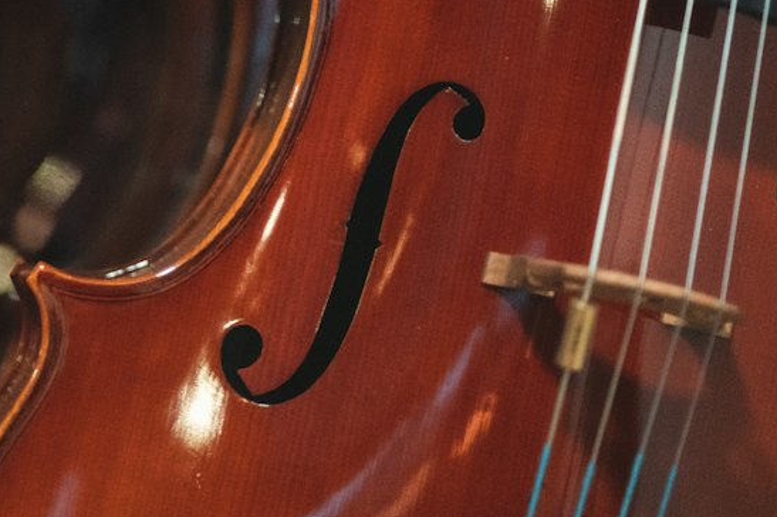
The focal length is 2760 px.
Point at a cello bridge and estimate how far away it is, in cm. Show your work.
Position in the image: (605, 296)
Opposite edges: (482, 277), (739, 321)
Span in the image = √((739 − 482)² + (321 − 277)²) = 261 px
Real span ≈ 9.1 cm
Distance from the camera = focal length × real span ÷ span in the image = 2760 × 9.1 ÷ 261 = 96.2 cm
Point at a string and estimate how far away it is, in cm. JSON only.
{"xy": [762, 33], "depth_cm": 98.9}
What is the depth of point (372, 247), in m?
0.971
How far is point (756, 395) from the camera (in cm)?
97.6
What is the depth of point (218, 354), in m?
0.956
